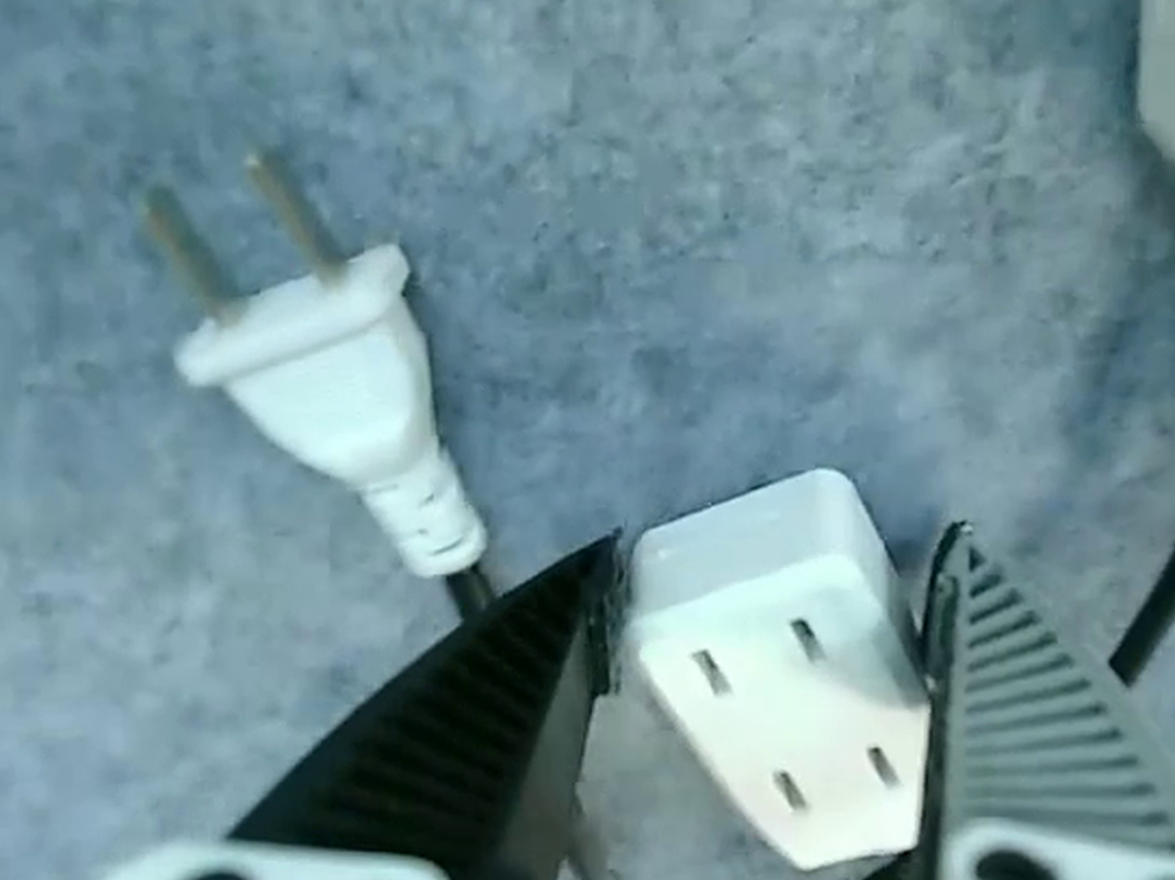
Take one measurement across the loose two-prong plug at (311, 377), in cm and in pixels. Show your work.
True size ≈ 2.3 cm
Opposite edges: (232, 400), (426, 344)
Size in the image = √((426 − 232)² + (400 − 344)²) = 202 px
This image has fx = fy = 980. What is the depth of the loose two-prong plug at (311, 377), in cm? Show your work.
Distance = focal length × true size / size in the image = 980 × 2.3 / 202 = 11.2 cm
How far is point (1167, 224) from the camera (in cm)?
10.5
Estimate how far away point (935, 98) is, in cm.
9.8
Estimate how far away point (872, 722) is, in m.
0.125
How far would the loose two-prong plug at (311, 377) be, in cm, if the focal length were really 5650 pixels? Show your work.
Distance = focal length × true size / size in the image = 5650 × 2.3 / 202 = 64.3 cm
